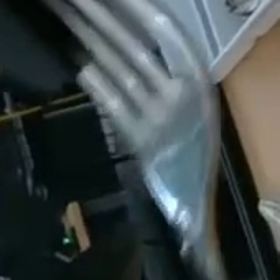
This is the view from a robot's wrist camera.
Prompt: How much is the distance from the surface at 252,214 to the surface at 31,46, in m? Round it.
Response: The distance is about 0.47 meters.

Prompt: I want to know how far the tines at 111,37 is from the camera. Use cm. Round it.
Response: 10 centimeters or so.

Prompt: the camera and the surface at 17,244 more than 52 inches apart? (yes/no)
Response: yes

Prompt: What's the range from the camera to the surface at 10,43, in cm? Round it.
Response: I'd say 11 centimeters.

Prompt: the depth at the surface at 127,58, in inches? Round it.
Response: Maybe 4 inches.

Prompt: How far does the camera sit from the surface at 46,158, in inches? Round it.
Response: 121 inches from the camera.

